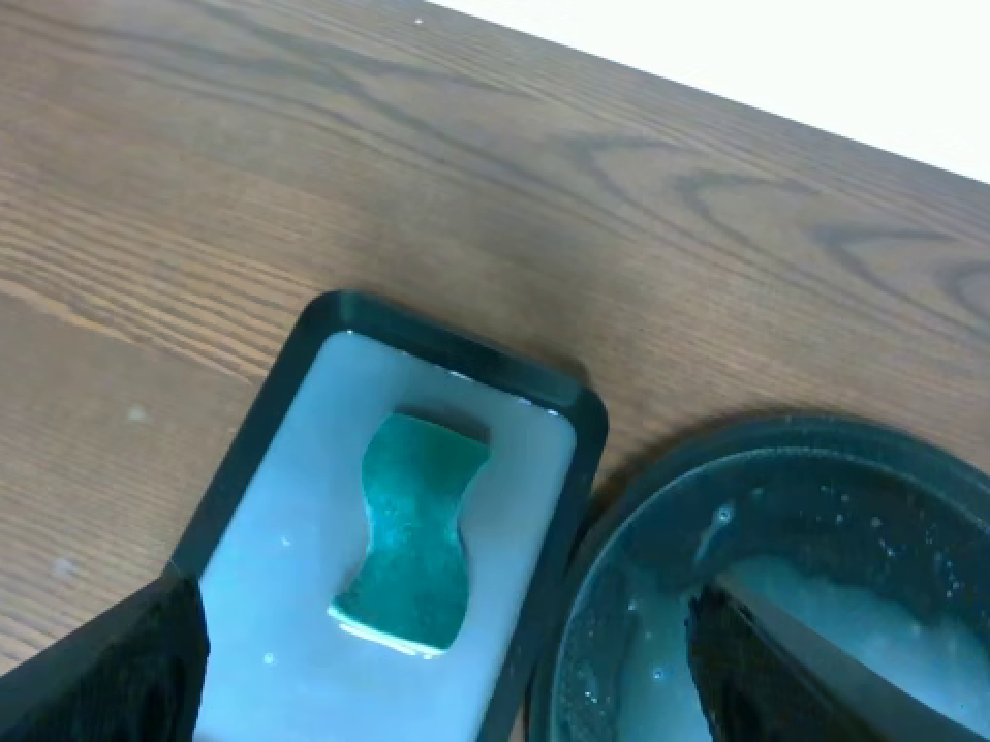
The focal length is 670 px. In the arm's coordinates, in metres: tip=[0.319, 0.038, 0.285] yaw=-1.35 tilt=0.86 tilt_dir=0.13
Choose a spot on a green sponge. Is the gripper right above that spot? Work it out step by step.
Green sponge: pixel (399, 606)
Spot straight below the gripper: (391, 638)
Offset right in the picture: about 0.004 m
Offset up in the picture: about 0.015 m
Picture right, in the arm's axes = (cos(yaw), sin(yaw)) = (cos(-1.35), sin(-1.35)) = (0.219, -0.976)
Picture up, in the arm's axes = (-sin(yaw), cos(yaw)) = (0.976, 0.219)
Move = offset right * picture right + offset up * picture up = 0.004 * (0.219, -0.976) + 0.015 * (0.976, 0.219) = (0.016, -0.001) m
Goal = tip + move = (0.319, 0.038) + (0.016, -0.001) = (0.335, 0.037) m
Distance to move = sqrt(0.016^2 + (-0.001)^2) = 0.016 m
Lined up (within 0.02 m)? 0.016 < 0.02, so yes
